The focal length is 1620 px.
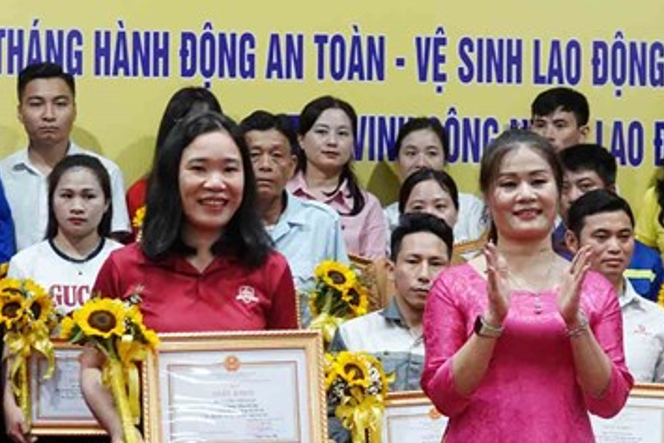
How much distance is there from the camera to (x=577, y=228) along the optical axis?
5.43 meters

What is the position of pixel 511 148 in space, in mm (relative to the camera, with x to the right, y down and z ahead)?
(414, -168, 3744)

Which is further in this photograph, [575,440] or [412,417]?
[412,417]

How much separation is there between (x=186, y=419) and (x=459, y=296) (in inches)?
29.8

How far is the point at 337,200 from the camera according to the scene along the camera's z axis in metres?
6.56

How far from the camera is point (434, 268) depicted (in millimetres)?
5292

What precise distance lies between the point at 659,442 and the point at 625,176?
2.31m

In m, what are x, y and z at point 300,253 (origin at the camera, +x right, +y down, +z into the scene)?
(-0.11, 0.11, 5.85)

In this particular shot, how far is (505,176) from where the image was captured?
3.73m

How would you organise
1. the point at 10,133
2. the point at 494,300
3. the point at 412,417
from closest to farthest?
the point at 494,300 < the point at 412,417 < the point at 10,133

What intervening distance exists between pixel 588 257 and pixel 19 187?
3.53 meters

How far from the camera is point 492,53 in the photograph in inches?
279

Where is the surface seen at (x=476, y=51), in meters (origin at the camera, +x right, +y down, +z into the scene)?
(0.63, -0.74, 7.10)

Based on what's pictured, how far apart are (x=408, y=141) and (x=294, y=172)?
51cm

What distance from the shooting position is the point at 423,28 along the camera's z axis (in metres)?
7.09

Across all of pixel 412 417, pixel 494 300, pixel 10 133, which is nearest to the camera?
pixel 494 300

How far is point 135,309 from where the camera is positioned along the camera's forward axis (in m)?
3.89

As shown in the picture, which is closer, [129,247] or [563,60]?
[129,247]

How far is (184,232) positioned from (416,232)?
153cm

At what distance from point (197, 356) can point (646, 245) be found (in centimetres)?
281

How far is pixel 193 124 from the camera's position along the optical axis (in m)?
3.97

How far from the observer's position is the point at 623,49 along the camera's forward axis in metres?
7.13

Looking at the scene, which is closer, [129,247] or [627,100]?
[129,247]
